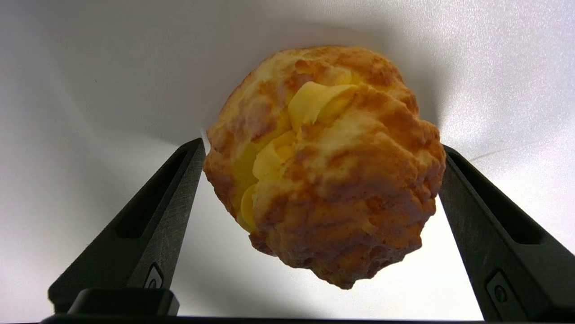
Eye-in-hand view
> i need the depth for pixel (93, 296)
Roughly is fine.
0.06 m
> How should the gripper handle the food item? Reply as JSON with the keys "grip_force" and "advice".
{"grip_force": "gentle", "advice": "Close slowly on opposite sides and avoid squeezing hard, as it may be soft or crumbly."}
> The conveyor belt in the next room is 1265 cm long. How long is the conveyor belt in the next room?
The conveyor belt in the next room is 1265 cm long.
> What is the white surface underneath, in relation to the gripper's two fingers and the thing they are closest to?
The white surface is behind both the fingers and the thing between them.
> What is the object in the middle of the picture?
A golden-brown cream puff
> How far into the scene is the puff seen at (328, 171), counting from the camera? Roughly is fine.
0.07 m
